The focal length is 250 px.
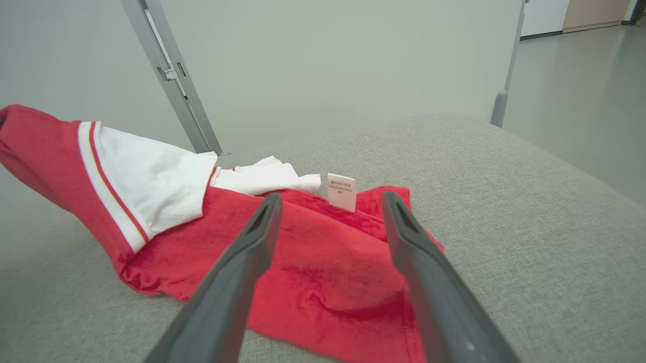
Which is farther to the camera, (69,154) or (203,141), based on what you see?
(203,141)

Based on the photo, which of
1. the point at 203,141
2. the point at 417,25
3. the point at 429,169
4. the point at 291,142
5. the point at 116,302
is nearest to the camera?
the point at 116,302

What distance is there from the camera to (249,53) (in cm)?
63.8

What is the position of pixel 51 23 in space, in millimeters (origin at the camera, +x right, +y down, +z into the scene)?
(-626, -367, 529)

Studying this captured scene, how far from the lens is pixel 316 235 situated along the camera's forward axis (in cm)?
19.2

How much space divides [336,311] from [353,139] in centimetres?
28.6

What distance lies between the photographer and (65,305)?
0.212 metres

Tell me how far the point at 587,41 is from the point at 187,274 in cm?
329.6

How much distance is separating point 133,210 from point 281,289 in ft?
0.491

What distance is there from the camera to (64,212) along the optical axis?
35.2 centimetres

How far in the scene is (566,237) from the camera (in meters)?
0.203

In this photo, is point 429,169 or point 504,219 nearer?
point 504,219

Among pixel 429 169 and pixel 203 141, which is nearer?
pixel 429 169

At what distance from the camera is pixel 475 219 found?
0.230m

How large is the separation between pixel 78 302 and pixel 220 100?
58.4cm

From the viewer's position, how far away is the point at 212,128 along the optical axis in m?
0.728

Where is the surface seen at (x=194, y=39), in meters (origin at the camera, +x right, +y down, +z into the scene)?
(-0.315, -0.349, 0.601)

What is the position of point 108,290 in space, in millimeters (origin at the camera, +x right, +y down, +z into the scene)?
(-194, 99, 219)

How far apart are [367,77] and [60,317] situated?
756 mm

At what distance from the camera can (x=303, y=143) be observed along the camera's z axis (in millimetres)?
417

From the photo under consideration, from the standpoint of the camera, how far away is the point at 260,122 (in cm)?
74.0

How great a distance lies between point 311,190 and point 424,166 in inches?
5.82

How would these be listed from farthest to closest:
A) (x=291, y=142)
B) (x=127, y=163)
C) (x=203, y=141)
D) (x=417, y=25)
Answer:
(x=203, y=141) > (x=417, y=25) > (x=291, y=142) > (x=127, y=163)
